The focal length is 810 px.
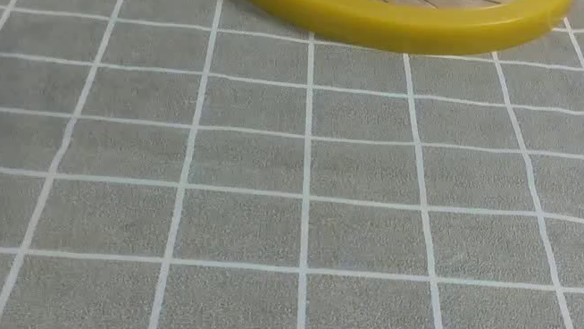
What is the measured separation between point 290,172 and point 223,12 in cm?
11.0

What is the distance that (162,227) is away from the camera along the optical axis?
26.4 centimetres

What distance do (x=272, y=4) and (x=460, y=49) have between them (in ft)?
0.279

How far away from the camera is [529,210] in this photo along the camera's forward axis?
11.09 inches

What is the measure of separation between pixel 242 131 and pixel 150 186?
0.144 feet

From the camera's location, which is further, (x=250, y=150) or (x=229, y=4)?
(x=229, y=4)

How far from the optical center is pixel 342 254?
0.260 m

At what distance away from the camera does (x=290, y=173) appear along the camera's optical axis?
0.289 meters

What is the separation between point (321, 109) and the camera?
31.8cm

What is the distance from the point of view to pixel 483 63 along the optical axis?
352 millimetres

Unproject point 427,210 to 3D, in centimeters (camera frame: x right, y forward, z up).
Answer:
(4.7, 27.8, -1.6)

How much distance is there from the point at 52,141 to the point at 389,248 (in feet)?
0.407

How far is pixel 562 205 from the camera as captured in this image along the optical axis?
11.23 inches

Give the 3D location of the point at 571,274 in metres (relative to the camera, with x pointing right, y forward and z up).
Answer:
(0.092, 0.260, -0.036)

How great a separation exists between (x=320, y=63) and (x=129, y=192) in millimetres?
108

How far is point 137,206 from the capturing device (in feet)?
0.886

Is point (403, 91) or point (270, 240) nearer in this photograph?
point (270, 240)

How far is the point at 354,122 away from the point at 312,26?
0.065 m

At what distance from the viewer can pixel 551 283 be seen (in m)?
0.256

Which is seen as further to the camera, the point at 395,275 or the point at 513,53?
the point at 513,53

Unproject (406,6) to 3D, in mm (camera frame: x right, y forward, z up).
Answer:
(50, 353, 68)
